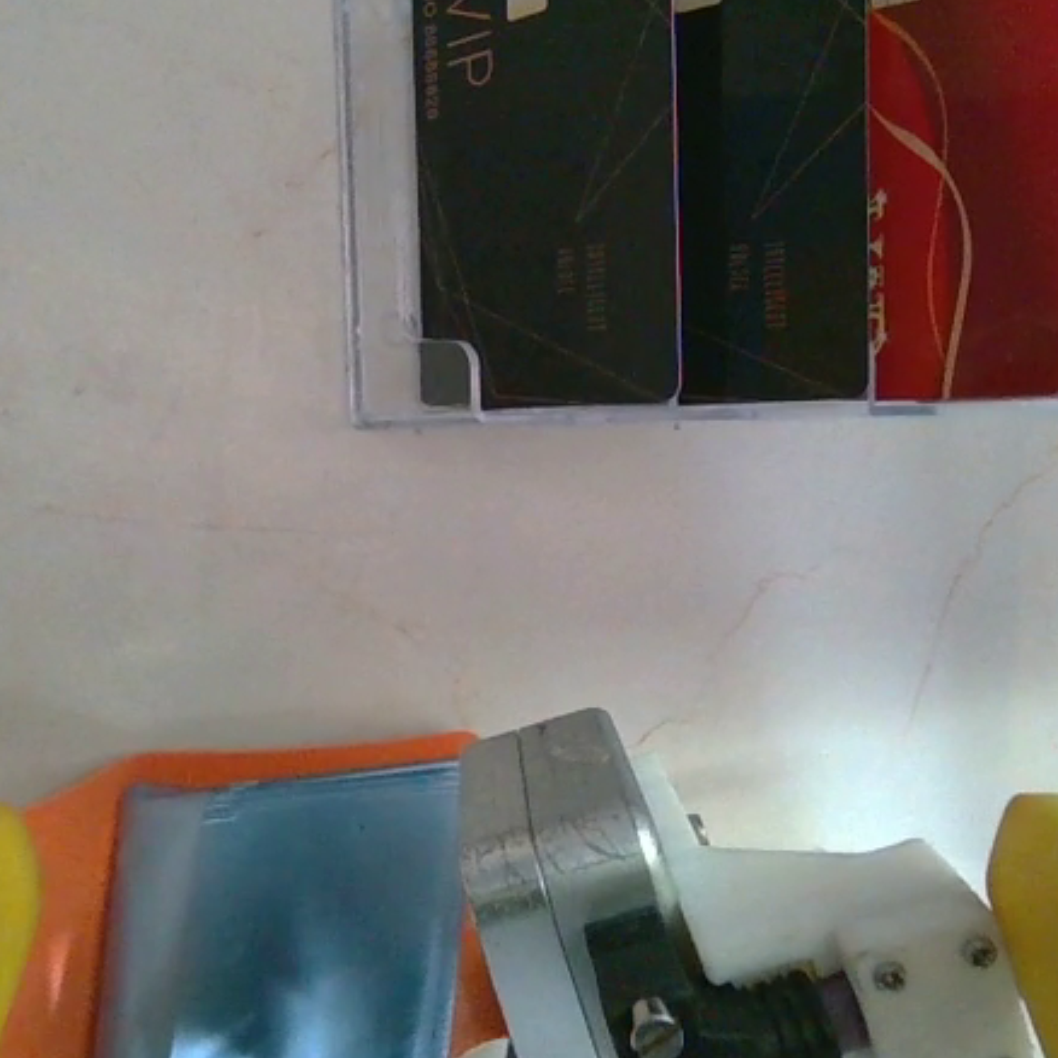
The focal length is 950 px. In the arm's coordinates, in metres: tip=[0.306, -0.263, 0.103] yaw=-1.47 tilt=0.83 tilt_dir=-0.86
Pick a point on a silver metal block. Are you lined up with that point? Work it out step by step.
Silver metal block: pixel (549, 870)
Going straight down, the gripper lands at: (165, 706)
Gap right in the picture ≈ 0.010 m
Gap up in the picture ≈ -0.005 m
Picture right, in the arm's axes = (cos(yaw), sin(yaw)) = (cos(-1.47), sin(-1.47)) = (0.101, -0.995)
Picture up, in the arm's axes = (-sin(yaw), cos(yaw)) = (0.995, 0.101)
Move = gap right × picture right + gap up × picture up = 0.010 × (0.101, -0.995) + (-0.005) × (0.995, 0.101) = (-0.004, -0.010) m
New position = tip + move = (0.306, -0.263) + (-0.004, -0.010) = (0.302, -0.273) m
Distance to move = √((-0.004)² + (-0.010)²) = 0.011 m
Lined up (within 0.02 m)? 0.011 < 0.02, so yes
